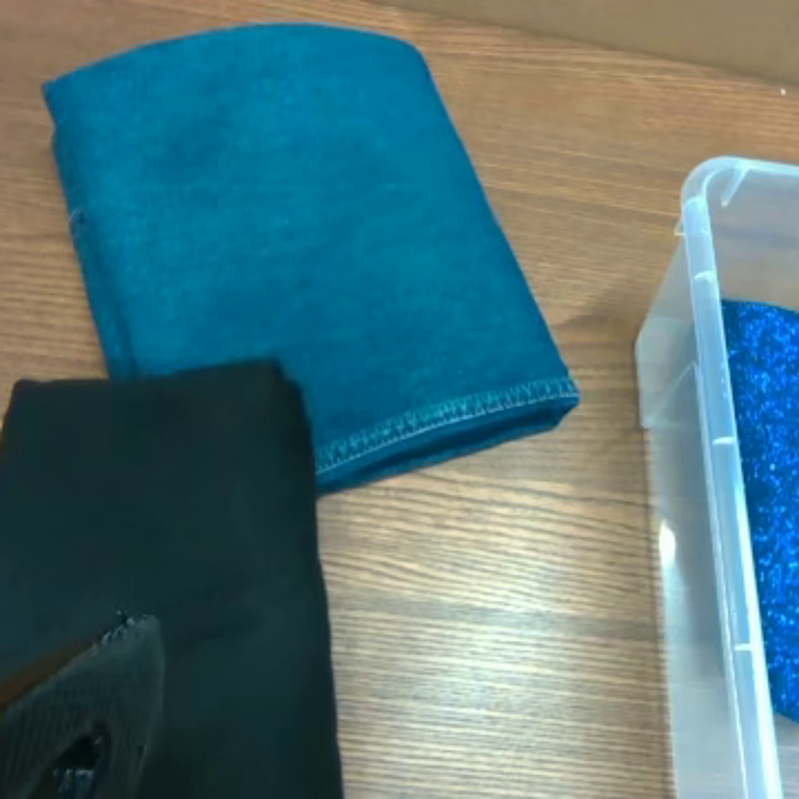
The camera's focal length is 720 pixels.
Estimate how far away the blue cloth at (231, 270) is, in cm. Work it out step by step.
Actual size: about 22.7 cm
Edge pixels: (91, 309), (485, 200)
Size in pixels = sqrt((485 - 91)^2 + (309 - 200)^2) = 409 px
Distance = focal length * actual size / size in pixels = 720 * 22.7 / 409 = 40.0 cm
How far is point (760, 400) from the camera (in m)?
0.397
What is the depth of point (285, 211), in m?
0.397
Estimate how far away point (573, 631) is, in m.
0.382
